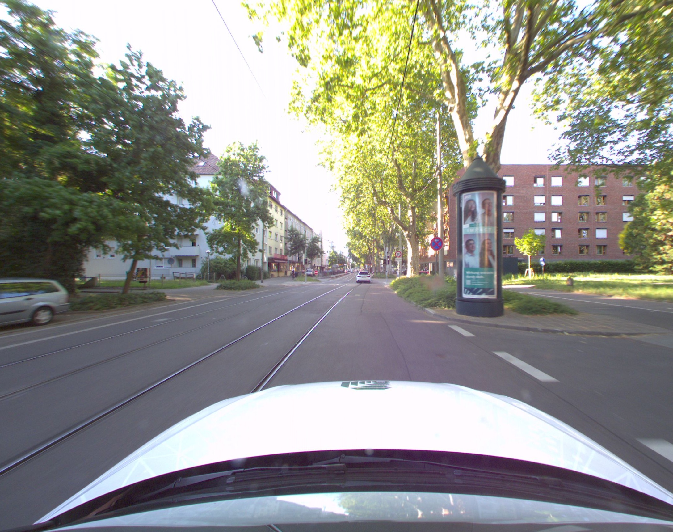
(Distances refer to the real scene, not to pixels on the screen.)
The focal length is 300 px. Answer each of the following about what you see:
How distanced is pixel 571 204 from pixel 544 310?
187 feet

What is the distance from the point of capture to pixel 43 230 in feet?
54.3

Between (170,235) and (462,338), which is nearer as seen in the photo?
(462,338)

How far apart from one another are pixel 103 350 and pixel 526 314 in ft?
36.5

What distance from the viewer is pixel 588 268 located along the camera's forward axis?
142ft

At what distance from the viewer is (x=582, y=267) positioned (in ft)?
142

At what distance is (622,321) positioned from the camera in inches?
300

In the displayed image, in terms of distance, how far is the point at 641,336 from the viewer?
627 cm

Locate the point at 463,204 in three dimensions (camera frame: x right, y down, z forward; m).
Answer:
(4.22, -2.00, 9.55)

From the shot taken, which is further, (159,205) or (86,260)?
(86,260)

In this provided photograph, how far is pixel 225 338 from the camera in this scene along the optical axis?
277 inches

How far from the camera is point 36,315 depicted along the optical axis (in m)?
10.1

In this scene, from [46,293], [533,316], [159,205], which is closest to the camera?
[533,316]

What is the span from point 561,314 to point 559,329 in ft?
7.36

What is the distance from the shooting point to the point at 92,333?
8013 millimetres

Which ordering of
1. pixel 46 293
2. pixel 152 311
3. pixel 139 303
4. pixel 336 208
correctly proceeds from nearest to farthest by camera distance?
1. pixel 46 293
2. pixel 152 311
3. pixel 139 303
4. pixel 336 208

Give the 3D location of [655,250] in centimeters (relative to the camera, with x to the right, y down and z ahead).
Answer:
(3698, -178, 3161)

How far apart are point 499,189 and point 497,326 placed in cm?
435

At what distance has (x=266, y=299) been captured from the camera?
635 inches

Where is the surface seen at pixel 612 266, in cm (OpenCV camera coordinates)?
(4301, 1, 4304)

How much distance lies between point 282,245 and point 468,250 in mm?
58897

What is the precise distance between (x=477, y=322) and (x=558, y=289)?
14.0 m

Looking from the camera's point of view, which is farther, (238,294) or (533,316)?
(238,294)
